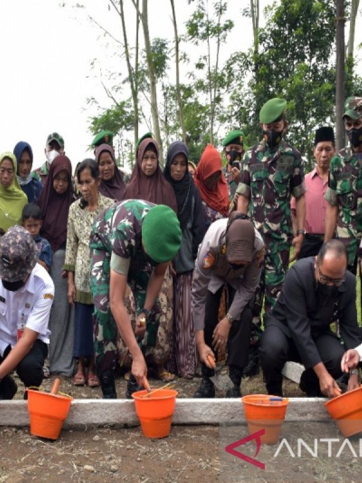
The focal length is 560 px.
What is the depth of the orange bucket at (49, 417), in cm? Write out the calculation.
Edges: (49, 392), (49, 440)
True size: about 27.4 cm
Apparent size = 440 - 392 = 48 px
Distance = focal length * true size / apparent size = 560 * 27.4 / 48 = 319.7 cm
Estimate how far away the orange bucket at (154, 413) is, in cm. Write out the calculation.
Edges: (154, 389), (154, 439)
True size: about 29.1 cm
Apparent size = 439 - 389 = 50 px
Distance = focal length * true size / apparent size = 560 * 29.1 / 50 = 325.9 cm
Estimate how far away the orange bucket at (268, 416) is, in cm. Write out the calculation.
Edges: (265, 394), (265, 444)
True size: about 28.3 cm
Apparent size = 444 - 394 = 50 px
Distance = focal length * true size / apparent size = 560 * 28.3 / 50 = 317.0 cm
